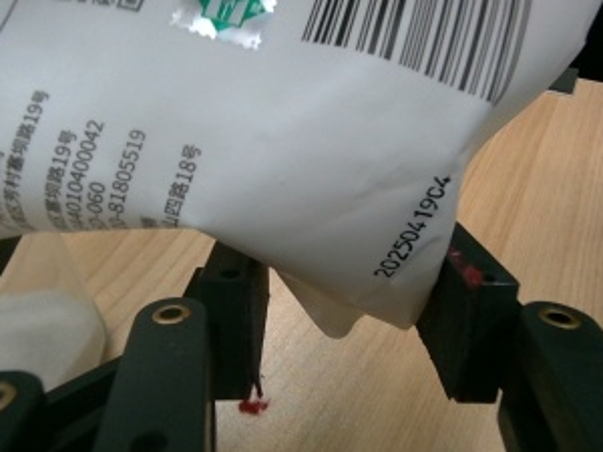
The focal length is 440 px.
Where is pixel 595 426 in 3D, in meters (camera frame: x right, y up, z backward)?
(0.032, -0.022, -0.047)

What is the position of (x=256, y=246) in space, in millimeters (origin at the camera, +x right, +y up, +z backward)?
(-6, -3, -59)

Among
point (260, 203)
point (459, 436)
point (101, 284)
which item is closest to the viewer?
point (260, 203)

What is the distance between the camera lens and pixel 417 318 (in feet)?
0.282

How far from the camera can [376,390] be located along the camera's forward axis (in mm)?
150

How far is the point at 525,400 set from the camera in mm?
67

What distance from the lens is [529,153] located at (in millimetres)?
258

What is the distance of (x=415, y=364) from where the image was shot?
0.157 meters

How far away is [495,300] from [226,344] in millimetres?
44

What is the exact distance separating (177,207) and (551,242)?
0.196 metres

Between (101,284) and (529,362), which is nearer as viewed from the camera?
(529,362)

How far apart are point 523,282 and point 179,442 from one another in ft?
0.581

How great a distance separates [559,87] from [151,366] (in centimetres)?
35.4

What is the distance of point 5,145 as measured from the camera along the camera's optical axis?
0.200 ft

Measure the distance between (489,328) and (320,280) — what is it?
0.095 ft

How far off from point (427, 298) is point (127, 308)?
0.440 ft

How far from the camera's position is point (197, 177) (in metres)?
0.060

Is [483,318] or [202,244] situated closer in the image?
[483,318]

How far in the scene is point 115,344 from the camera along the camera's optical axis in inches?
6.40

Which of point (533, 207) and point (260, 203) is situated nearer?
point (260, 203)

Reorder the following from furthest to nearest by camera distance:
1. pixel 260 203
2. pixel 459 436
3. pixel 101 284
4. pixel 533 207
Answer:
pixel 533 207 > pixel 101 284 > pixel 459 436 > pixel 260 203

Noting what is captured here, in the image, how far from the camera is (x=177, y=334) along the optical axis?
0.062 m

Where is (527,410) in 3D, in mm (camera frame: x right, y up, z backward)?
(34, -28, -67)
